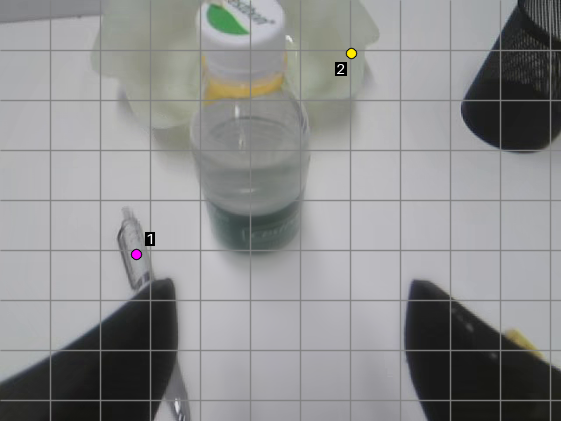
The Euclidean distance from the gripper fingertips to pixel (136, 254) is 0.180 m.
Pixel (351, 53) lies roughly 0.271 m from the fingertips.
